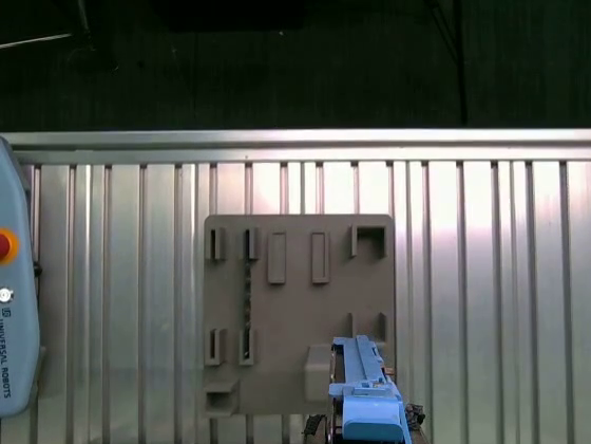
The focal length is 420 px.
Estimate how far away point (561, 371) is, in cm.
46.3
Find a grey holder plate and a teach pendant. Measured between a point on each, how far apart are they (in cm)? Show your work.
Grey holder plate: at (296, 308), depth: about 45.1 cm
Teach pendant: at (16, 316), depth: about 41.7 cm
Offset across the image: about 28.0 cm
Depth offset = 45.1 - 41.7 = 3.4 cm
Total distance = sqrt(offset across the image^2 + depth offset^2) = sqrt(28.0^2 + 3.4^2) = 28.2 cm
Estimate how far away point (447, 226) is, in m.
0.468
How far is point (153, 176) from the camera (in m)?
0.464
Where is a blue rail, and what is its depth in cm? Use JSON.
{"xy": [363, 396], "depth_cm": 13.4}
